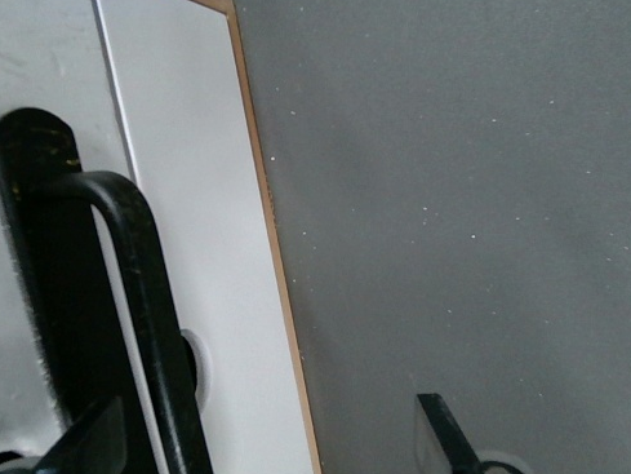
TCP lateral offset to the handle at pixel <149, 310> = 33mm to the left
